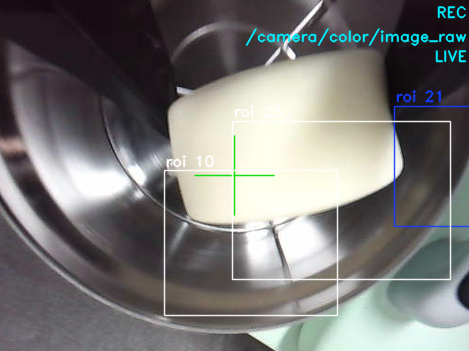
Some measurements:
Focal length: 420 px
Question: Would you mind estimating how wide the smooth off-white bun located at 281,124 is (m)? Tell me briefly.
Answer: Something like 0.039 m.

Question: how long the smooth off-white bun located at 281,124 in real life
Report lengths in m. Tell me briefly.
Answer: 0.059 m end to end.

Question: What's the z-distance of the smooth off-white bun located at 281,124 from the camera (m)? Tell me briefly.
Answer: Somewhere near 0.106 m.

